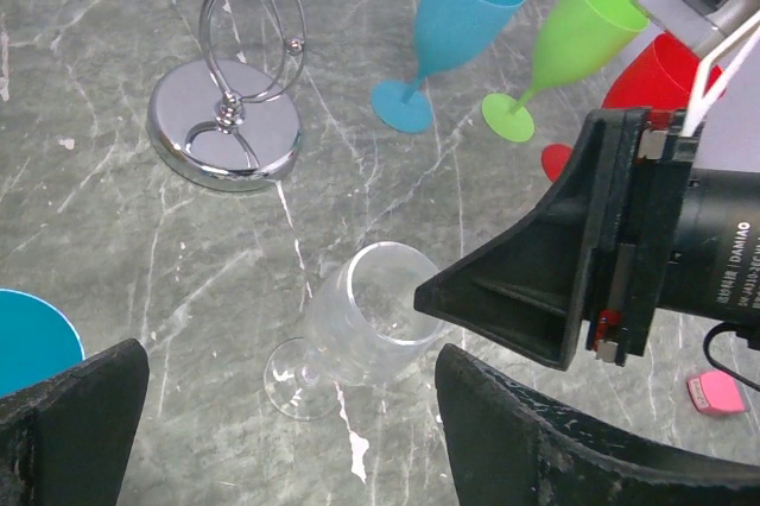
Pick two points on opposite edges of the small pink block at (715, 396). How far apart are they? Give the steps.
Physical span ≈ 4.2 cm
Edges: (708, 372), (721, 413)
Span in pixels = √((721 − 708)² + (413 − 372)²) = 43 px
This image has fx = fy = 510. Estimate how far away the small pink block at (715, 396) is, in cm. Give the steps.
Distance = focal length × physical span ÷ span in pixels = 510 × 4.2 ÷ 43 = 49.8 cm
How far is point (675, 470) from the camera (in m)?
0.06
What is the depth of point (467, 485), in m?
0.12
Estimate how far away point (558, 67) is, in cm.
52.6
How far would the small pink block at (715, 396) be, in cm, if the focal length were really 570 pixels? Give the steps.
Distance = focal length × physical span ÷ span in pixels = 570 × 4.2 ÷ 43 = 55.7 cm
